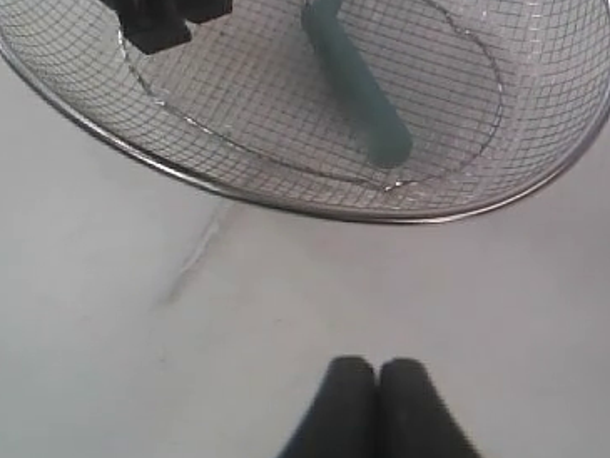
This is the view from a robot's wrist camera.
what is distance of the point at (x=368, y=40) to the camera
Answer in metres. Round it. About 0.44 m from the camera.
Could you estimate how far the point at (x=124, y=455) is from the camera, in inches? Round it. About 14 in.
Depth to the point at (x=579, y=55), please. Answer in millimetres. It's about 376 mm away.
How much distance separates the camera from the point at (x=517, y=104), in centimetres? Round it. Maybe 41 cm.
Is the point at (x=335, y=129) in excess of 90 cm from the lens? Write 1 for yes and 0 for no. 0
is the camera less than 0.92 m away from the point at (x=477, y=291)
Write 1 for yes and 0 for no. 1
